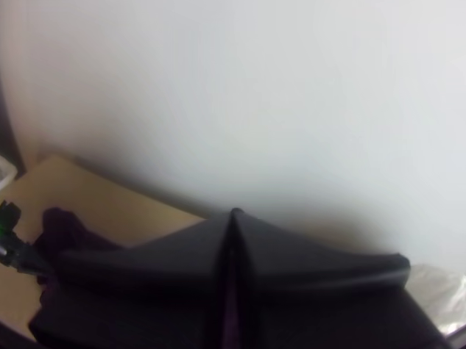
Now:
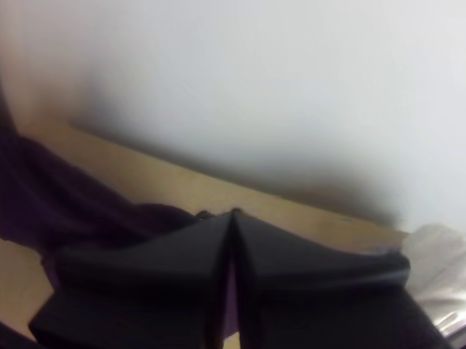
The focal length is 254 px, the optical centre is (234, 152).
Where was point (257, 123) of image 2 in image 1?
[259, 173]
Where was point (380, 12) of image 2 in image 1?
[375, 66]
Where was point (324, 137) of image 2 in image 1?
[322, 184]
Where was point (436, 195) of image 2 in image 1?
[431, 231]
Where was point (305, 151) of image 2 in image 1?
[305, 198]
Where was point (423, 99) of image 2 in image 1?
[416, 145]
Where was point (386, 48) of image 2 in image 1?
[379, 100]
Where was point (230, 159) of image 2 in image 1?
[234, 205]
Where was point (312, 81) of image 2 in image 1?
[310, 134]
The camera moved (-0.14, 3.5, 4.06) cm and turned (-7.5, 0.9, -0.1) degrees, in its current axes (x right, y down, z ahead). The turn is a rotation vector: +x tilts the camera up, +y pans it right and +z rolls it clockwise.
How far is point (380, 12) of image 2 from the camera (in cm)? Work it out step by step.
Same point in image 1: (375, 66)
Lens distortion: too large to triangulate
Depth: about 34.1 cm
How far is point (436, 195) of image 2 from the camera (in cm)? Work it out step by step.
Same point in image 1: (431, 231)
Lens distortion: too large to triangulate
Depth: about 49.8 cm
